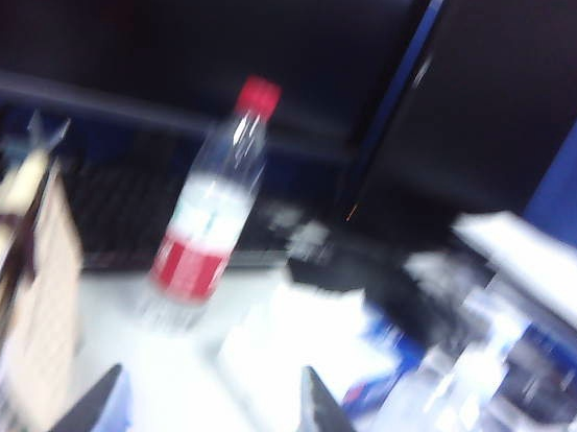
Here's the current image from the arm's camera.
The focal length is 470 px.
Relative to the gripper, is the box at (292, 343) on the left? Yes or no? No.
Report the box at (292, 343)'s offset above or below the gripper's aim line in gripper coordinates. Down: 8.8 inches.
